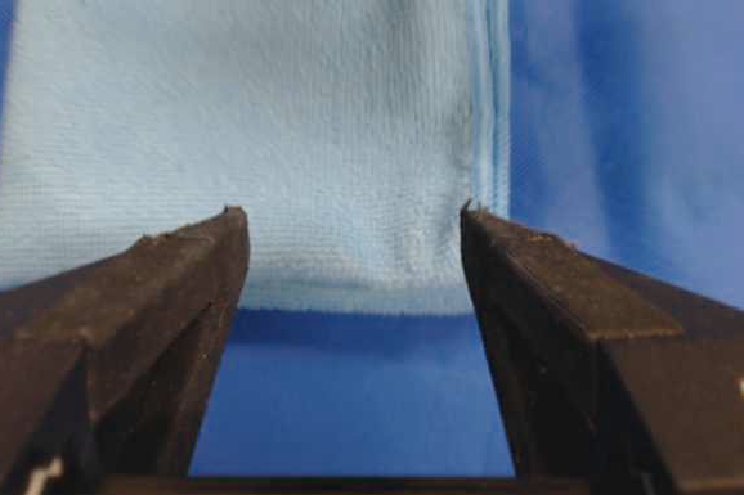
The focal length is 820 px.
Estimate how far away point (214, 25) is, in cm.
23.1
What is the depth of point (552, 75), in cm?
22.8
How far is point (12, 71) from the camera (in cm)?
23.0
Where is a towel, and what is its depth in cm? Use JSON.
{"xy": [246, 90], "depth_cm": 22.4}
